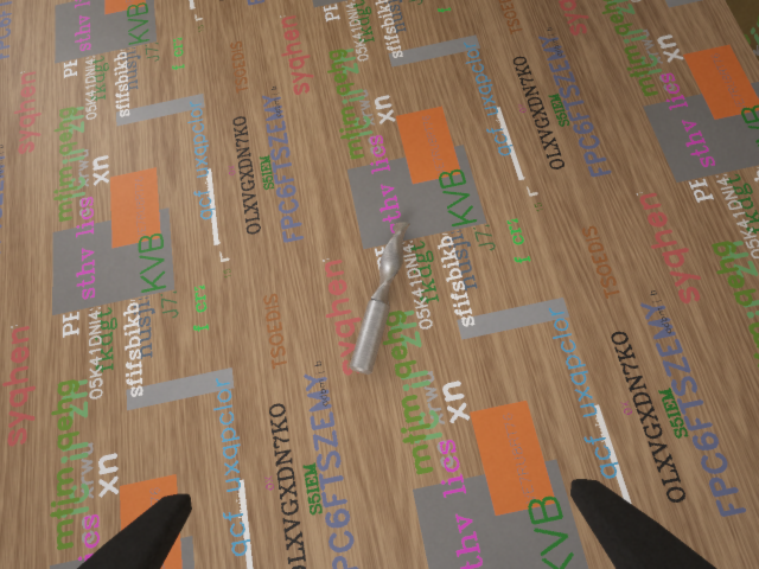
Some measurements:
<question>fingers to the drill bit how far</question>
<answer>5.9 in.</answer>
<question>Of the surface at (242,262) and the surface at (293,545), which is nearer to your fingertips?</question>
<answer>The surface at (293,545).</answer>
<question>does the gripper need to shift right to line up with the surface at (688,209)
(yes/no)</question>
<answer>Yes.</answer>
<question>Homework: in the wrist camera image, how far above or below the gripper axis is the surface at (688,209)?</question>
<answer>Up: 2.2 in.</answer>
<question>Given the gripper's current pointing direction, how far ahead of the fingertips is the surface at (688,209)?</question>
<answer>6.9 in.</answer>
